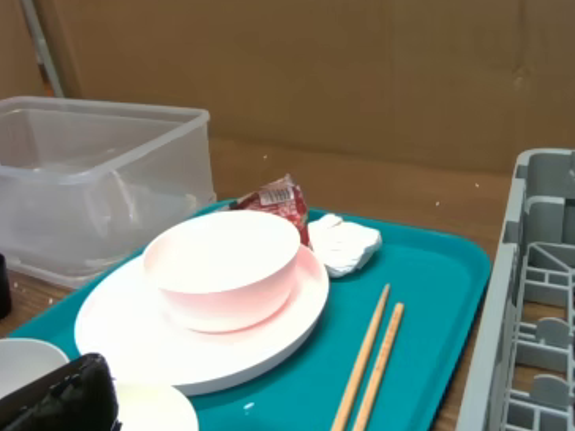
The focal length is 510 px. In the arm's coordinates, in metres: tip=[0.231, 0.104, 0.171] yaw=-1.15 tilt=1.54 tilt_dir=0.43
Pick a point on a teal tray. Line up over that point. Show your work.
Teal tray: at (267, 417)
Going straight down, the gripper lands: below the picture
Gap right in the picture ~ -0.063 m
Gap up in the picture ~ 0.149 m
Picture right, in the arm's axes = (cos(yaw), sin(yaw)) = (cos(-1.15), sin(-1.15)) = (0.408, -0.913)
Picture up, in the arm's axes = (-sin(yaw), cos(yaw)) = (0.913, 0.408)
Move = gap right * picture right + gap up * picture up = -0.063 * (0.408, -0.913) + 0.149 * (0.913, 0.408) = (0.110, 0.118) m
Target = tip + move = (0.231, 0.104) + (0.110, 0.118) = (0.341, 0.222) m
Distance to move = sqrt(0.110**2 + 0.118**2) = 0.161 m
Already lined up (within 0.02 m)? 0.161 >= 0.02, so no
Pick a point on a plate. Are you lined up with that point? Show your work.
Plate: at (158, 354)
Going straight down, the gripper lands: below the picture
Gap right in the picture ~ -0.148 m
Gap up in the picture ~ 0.201 m
Picture right, in the arm's axes = (cos(yaw), sin(yaw)) = (cos(-1.15), sin(-1.15)) = (0.408, -0.913)
Picture up, in the arm's axes = (-sin(yaw), cos(yaw)) = (0.913, 0.408)
Move = gap right * picture right + gap up * picture up = -0.148 * (0.408, -0.913) + 0.201 * (0.913, 0.408) = (0.123, 0.217) m
Target = tip + move = (0.231, 0.104) + (0.123, 0.217) = (0.354, 0.321) m
Distance to move = sqrt(0.123**2 + 0.217**2) = 0.249 m
Lined up (within 0.02 m)? 0.249 >= 0.02, so no
